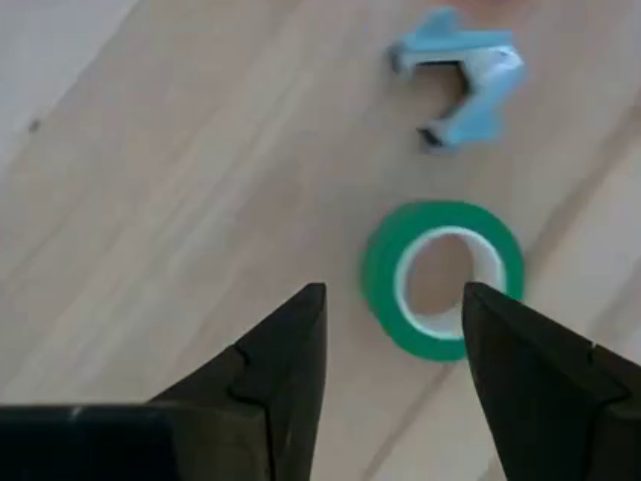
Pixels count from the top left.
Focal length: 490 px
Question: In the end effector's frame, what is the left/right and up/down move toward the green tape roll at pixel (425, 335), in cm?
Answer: 1.9 centimetres right, 5.1 centimetres down

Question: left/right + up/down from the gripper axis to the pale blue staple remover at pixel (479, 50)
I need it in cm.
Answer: 4.0 centimetres right, 5.0 centimetres up

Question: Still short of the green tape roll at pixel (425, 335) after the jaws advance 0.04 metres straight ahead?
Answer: Yes

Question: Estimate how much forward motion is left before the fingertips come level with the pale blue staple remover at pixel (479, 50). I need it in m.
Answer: 0.101 metres

